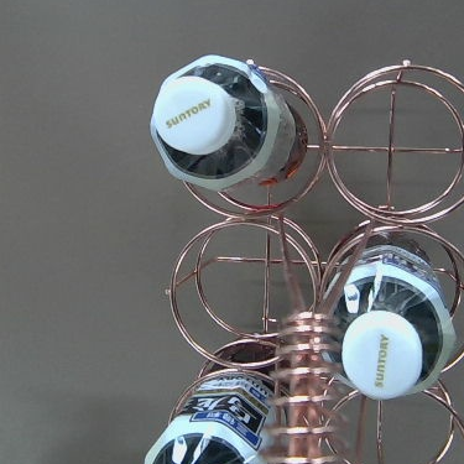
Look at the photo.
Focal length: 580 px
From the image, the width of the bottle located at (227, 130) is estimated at 0.07 m.
